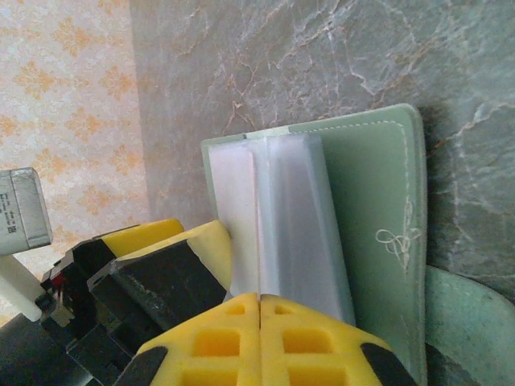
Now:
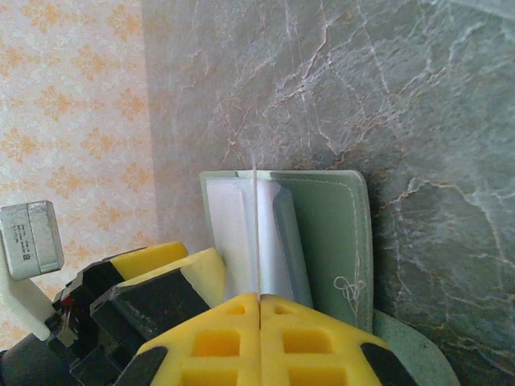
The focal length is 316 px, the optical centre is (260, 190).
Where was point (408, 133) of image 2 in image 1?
[477, 50]
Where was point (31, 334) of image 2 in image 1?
[20, 315]
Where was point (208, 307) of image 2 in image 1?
[216, 281]
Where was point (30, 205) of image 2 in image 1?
[13, 172]
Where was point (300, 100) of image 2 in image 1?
[326, 40]
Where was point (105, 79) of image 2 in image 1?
[89, 55]
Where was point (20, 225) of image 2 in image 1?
[3, 194]
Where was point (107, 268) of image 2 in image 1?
[98, 246]
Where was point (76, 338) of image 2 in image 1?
[71, 317]
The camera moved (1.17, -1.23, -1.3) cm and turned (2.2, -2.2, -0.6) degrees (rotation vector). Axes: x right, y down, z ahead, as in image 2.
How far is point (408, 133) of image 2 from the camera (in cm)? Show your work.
Same point in image 1: (477, 50)
Lens distortion: small
With the camera's turn undone = (477, 50) rotated by (-2.2, 2.2, 0.6) degrees = (493, 63)
Disparity in x = 493 - 408 = 85 px
Pixels from centre = 493 - 260 = 233 px
Depth = (focal length * move right - pixels from centre * move ahead) / disparity = (316 * 1.17 - 233 * (-1.3)) / 85 = (369.72 - (-302.9)) / 85 = 672.62 / 85 = 7.9 cm
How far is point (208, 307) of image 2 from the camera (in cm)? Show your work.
Same point in image 1: (216, 281)
Lens distortion: small
With the camera's turn undone = (216, 281) rotated by (-2.2, 2.2, 0.6) degrees = (227, 293)
Disparity in x = 227 - 208 = 19 px
Pixels from centre = 227 - 260 = -33 px
Depth = (focal length * move right - pixels from centre * move ahead) / disparity = (316 * 1.17 - (-33) * (-1.3)) / 19 = (369.72 - 42.9) / 19 = 326.82 / 19 = 17.2 cm
